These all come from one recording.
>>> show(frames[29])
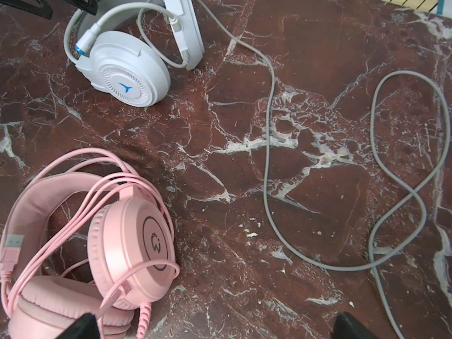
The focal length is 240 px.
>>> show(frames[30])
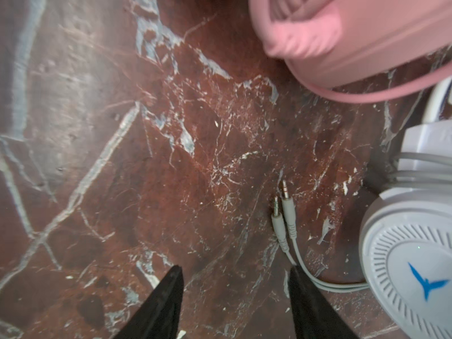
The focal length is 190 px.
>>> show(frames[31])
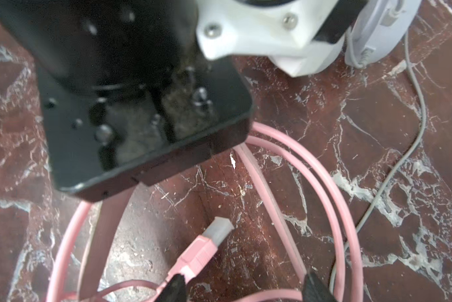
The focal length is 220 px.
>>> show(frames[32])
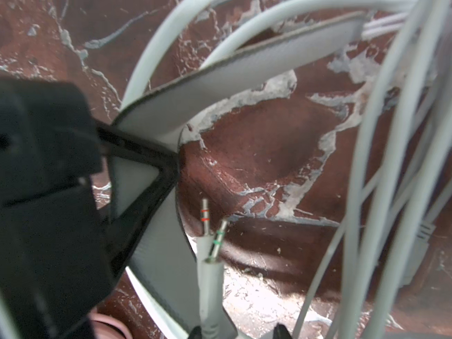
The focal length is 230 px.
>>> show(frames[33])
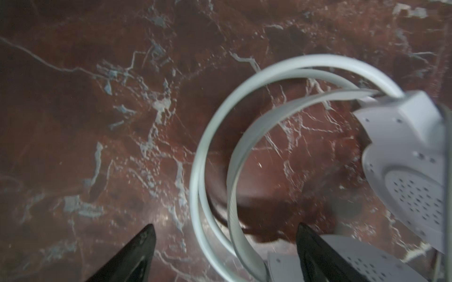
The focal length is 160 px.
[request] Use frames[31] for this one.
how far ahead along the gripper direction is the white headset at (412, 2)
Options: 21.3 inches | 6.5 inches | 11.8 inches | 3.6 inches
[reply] 6.5 inches
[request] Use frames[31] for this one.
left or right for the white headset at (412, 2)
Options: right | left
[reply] right
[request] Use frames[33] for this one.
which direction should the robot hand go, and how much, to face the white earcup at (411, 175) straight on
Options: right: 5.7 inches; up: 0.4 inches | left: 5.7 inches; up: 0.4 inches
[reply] right: 5.7 inches; up: 0.4 inches
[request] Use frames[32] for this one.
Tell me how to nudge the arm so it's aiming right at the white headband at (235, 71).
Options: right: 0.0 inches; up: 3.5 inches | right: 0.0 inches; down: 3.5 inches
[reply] right: 0.0 inches; up: 3.5 inches
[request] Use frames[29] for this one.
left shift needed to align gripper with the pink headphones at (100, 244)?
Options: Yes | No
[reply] Yes
